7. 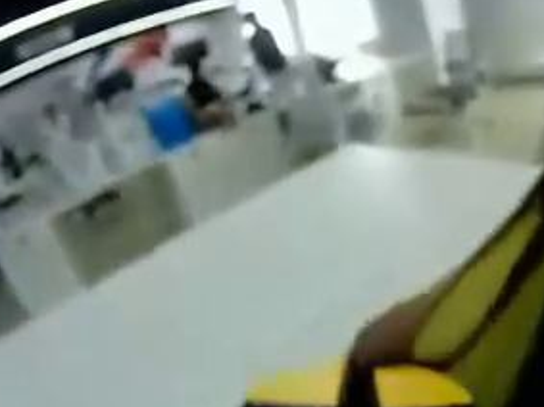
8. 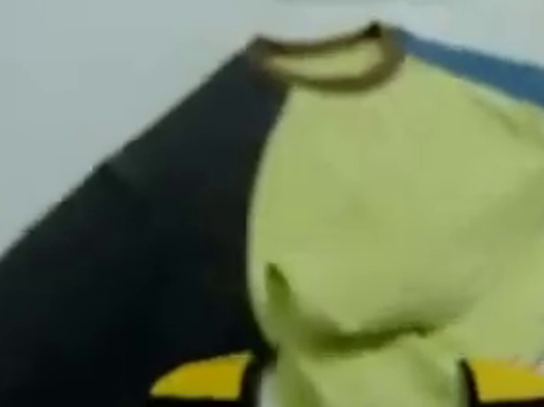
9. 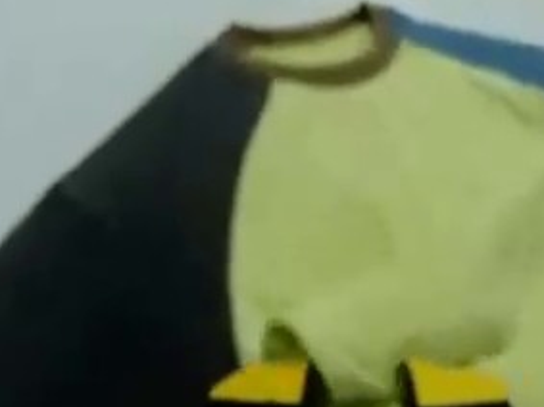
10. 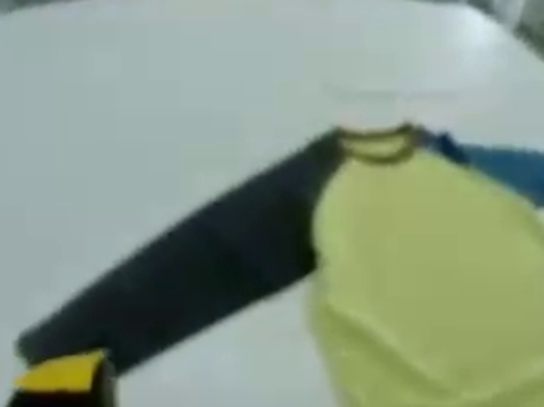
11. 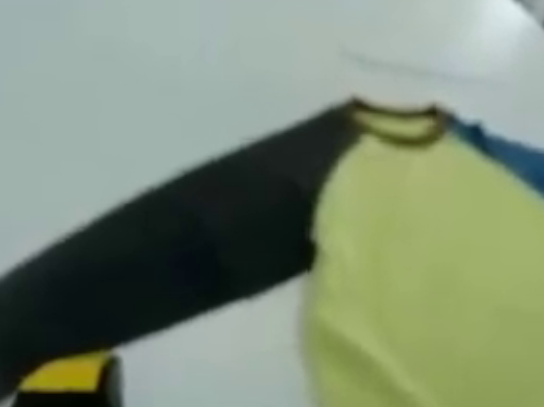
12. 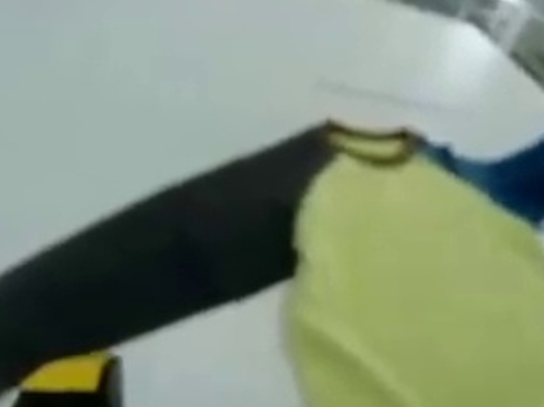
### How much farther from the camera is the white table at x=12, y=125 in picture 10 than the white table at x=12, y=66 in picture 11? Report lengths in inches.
4.1 inches

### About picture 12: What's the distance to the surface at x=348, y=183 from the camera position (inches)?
17.4 inches

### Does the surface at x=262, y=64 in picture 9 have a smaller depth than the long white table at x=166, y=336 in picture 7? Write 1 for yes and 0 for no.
1

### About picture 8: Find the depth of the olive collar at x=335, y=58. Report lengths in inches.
11.8 inches

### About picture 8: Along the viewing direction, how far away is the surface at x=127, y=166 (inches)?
8.5 inches

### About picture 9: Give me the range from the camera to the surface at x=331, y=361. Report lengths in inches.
4.5 inches

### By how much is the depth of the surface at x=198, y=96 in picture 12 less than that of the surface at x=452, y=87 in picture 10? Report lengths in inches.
8.6 inches

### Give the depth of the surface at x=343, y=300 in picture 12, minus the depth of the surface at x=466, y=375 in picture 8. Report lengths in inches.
9.3 inches

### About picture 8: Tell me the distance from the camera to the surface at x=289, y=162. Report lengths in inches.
8.9 inches

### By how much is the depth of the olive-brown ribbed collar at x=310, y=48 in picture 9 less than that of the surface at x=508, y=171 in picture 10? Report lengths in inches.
11.3 inches

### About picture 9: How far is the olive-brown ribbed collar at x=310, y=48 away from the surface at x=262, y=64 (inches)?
1.6 inches

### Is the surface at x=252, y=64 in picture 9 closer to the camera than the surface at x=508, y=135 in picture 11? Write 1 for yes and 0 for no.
1

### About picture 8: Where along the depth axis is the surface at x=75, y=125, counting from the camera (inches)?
9.3 inches

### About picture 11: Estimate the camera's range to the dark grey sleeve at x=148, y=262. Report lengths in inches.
12.1 inches

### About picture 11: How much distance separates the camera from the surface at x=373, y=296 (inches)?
12.3 inches

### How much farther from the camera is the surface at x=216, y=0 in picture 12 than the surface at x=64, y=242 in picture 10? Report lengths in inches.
14.3 inches

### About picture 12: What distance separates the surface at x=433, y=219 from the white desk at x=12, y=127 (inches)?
19.3 inches

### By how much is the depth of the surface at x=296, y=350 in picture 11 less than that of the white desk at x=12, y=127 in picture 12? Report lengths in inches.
4.3 inches

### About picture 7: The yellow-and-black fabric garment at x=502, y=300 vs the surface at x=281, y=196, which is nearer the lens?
the yellow-and-black fabric garment at x=502, y=300

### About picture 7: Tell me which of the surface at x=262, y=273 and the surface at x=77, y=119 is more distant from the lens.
the surface at x=77, y=119

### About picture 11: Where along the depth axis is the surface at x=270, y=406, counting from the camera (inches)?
10.1 inches

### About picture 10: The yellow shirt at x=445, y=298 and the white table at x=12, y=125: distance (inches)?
25.3 inches

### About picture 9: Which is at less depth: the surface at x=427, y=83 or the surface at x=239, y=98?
the surface at x=239, y=98

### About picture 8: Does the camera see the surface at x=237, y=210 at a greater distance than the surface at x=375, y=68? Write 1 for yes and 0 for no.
0

